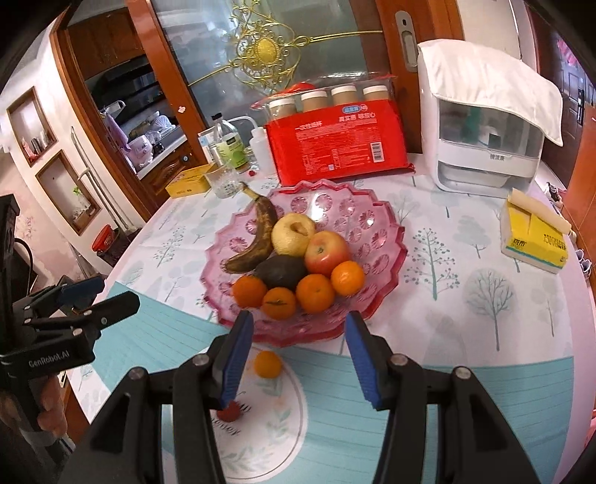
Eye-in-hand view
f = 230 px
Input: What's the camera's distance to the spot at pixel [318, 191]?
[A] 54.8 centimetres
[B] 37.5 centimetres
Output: B
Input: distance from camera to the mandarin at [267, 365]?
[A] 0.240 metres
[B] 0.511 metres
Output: A
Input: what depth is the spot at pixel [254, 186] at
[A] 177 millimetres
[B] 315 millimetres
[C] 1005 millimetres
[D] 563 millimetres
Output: D
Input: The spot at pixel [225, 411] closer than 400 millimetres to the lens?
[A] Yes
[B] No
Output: A
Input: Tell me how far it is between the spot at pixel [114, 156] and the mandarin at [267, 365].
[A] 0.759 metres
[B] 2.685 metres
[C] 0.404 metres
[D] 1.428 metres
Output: D
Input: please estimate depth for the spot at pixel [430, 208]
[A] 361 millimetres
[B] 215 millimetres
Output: A
